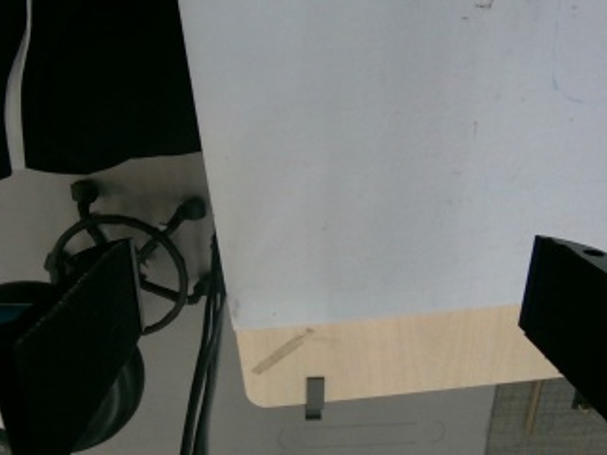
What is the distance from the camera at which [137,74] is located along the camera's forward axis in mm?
403

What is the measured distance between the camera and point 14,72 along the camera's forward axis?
1.252 feet

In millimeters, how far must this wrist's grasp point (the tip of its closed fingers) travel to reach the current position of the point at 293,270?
294

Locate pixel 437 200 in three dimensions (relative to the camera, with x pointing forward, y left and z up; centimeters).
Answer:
(39.1, -12.4, 2.6)

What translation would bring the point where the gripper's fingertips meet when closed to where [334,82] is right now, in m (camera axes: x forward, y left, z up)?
(0.233, -0.022, 0.128)

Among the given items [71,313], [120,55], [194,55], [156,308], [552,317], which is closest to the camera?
[71,313]

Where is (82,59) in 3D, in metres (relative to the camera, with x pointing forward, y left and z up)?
(0.391, 0.216, 0.164)

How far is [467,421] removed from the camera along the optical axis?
1524mm

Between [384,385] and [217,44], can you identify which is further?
[384,385]

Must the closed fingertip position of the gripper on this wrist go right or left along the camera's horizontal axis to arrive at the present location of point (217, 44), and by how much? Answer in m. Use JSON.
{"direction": "left", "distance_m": 0.073}

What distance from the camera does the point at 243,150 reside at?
35.9 cm

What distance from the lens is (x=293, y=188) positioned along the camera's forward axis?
375 millimetres

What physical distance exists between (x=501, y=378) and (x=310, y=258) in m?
0.296

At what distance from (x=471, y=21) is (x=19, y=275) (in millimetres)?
1293

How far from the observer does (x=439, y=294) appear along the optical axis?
42.7 cm

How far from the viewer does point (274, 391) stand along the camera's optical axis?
1.596 feet

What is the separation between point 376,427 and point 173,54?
4.881ft

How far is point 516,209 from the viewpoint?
0.401 m

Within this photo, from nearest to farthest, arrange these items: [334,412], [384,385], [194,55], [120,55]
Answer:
1. [194,55]
2. [120,55]
3. [384,385]
4. [334,412]

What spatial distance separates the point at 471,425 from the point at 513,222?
1.405 metres

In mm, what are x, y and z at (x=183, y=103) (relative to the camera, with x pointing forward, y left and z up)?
(426, 126, 130)

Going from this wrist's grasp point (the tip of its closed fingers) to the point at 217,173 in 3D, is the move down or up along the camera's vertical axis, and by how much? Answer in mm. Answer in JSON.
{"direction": "up", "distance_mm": 54}

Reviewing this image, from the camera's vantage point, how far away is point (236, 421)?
1453 millimetres

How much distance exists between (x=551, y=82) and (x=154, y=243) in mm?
944

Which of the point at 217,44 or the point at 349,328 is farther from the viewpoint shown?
the point at 349,328

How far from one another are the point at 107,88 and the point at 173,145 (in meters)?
0.090

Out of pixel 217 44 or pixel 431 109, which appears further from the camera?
pixel 431 109
